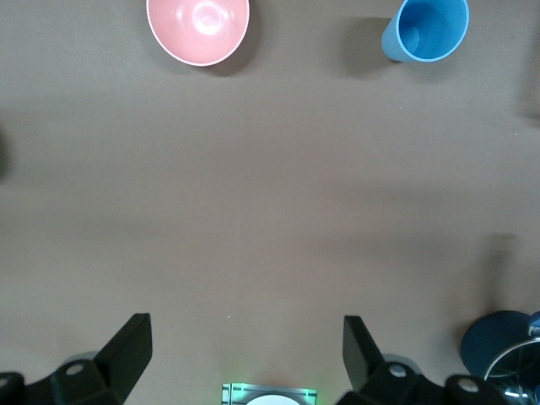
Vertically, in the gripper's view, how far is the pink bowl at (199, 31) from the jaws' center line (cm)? 27.1 centimetres up
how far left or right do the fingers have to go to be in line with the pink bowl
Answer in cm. 9.0 centimetres left
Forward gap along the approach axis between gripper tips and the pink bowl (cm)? ~33.7 centimetres
